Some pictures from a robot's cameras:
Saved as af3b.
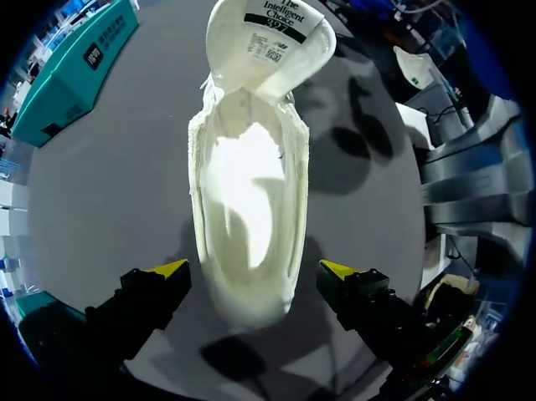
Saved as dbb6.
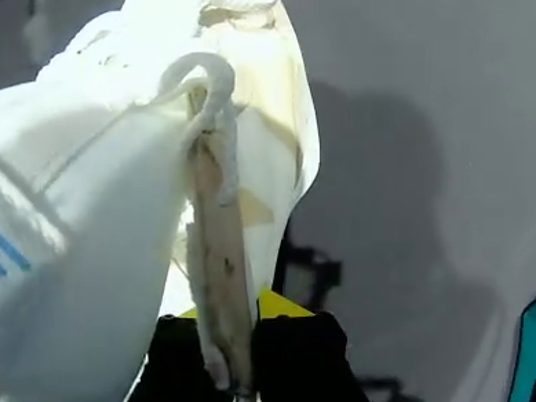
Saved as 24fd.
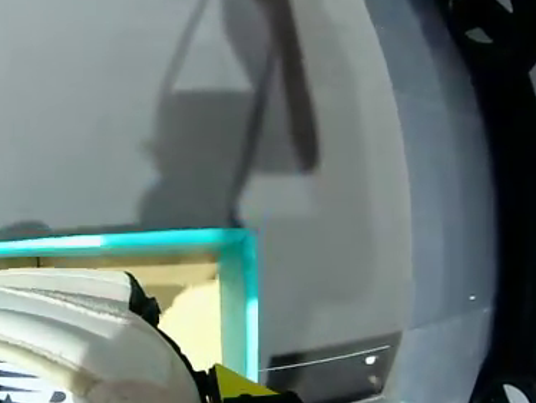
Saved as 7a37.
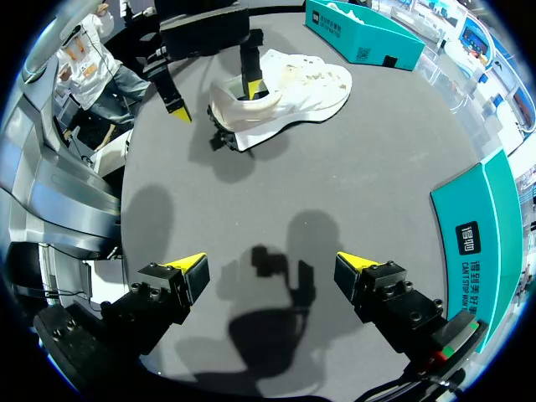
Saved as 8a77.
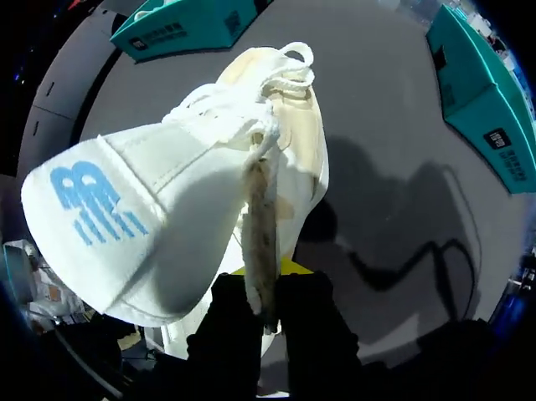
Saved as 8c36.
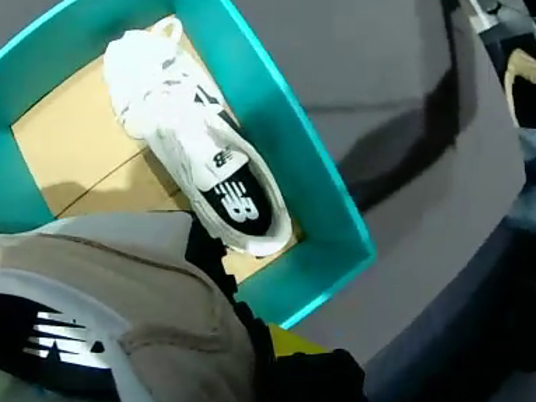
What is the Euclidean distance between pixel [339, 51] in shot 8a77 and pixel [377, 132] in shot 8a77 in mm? 156
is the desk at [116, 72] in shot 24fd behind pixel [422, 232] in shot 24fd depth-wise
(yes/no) No
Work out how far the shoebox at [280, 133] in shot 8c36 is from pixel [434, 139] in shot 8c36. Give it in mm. 337
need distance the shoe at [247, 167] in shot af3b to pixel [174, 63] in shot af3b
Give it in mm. 245
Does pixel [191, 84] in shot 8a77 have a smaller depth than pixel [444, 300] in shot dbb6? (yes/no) No
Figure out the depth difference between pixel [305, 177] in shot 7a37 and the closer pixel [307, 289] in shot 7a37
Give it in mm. 53
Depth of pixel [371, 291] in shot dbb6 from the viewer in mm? 196
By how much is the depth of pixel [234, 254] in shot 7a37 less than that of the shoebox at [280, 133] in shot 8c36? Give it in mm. 45
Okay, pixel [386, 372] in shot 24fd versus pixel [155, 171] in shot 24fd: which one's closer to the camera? pixel [155, 171] in shot 24fd
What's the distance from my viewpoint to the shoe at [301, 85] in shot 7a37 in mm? 235
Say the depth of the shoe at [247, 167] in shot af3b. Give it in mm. 198
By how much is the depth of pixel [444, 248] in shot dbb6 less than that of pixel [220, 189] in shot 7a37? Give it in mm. 79
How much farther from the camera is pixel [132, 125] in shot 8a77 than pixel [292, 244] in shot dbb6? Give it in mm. 85
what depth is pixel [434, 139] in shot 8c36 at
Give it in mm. 462
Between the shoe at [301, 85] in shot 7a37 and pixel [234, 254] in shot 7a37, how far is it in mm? 272
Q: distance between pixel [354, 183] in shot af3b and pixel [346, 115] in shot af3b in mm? 107
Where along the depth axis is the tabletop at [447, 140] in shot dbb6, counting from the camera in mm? 189
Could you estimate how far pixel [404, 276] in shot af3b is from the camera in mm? 212
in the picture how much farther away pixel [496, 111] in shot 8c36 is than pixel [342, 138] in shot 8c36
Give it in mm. 109
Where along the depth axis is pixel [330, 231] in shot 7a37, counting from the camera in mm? 242
